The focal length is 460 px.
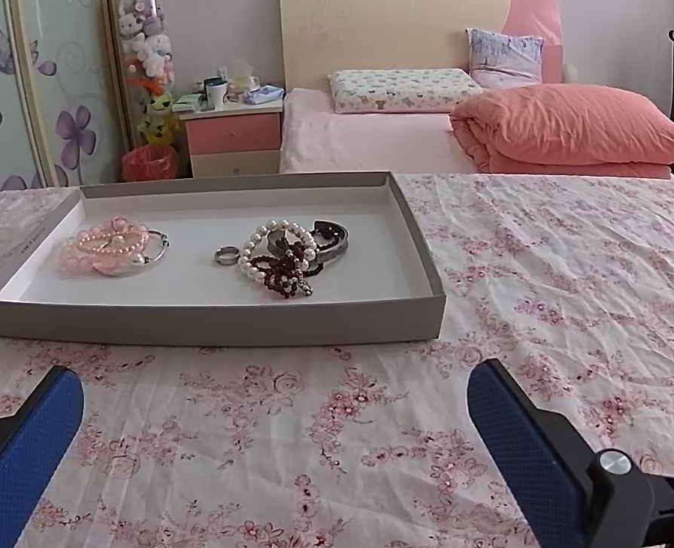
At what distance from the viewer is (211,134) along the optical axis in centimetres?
198.6

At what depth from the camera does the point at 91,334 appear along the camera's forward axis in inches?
10.89

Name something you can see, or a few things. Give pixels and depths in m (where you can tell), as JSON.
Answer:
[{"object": "pink floral cloth", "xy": [578, 310], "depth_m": 0.316}, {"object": "shallow grey tray", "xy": [203, 326], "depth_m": 0.276}, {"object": "dark bangle", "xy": [338, 238]}, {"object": "white pearl bracelet", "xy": [259, 257]}]

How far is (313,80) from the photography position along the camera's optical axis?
7.018ft

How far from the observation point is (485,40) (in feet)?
6.504

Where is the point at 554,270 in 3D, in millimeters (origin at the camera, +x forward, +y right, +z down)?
(359, 182, 1)

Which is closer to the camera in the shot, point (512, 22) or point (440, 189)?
point (440, 189)

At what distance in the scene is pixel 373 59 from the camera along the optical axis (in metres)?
2.105

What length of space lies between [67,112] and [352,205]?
68.13 inches

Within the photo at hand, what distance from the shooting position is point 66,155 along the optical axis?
1.630m

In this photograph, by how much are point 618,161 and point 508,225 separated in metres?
1.008

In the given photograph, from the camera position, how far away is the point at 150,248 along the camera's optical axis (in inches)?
15.27

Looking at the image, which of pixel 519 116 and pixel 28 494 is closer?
pixel 28 494

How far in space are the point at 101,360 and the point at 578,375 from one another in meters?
0.307

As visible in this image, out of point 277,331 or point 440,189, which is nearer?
point 277,331

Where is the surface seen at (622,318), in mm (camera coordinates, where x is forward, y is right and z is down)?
(303, 218, 38)

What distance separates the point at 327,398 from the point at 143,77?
7.118 ft

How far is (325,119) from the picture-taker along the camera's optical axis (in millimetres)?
1760
